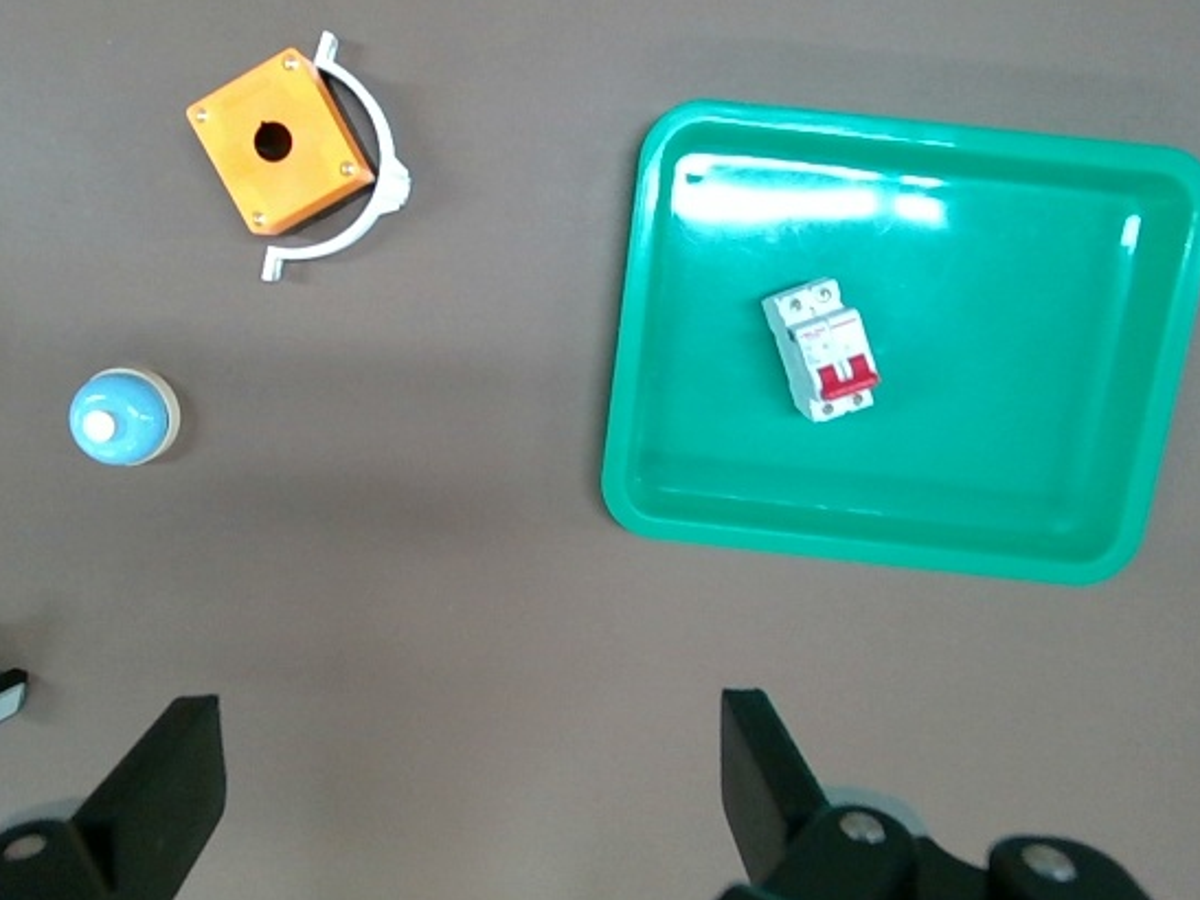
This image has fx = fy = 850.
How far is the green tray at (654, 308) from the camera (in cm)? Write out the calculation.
True span ≈ 33.3 cm
Edges: (621, 310), (1181, 374)
Span in the image = √((1181 − 621)² + (374 − 310)²) = 564 px
Distance from the camera = focal length × true span / span in the image = 850 × 33.3 / 564 = 50.2 cm
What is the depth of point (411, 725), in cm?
58.2
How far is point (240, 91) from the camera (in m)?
0.46
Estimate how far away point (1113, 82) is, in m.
0.49
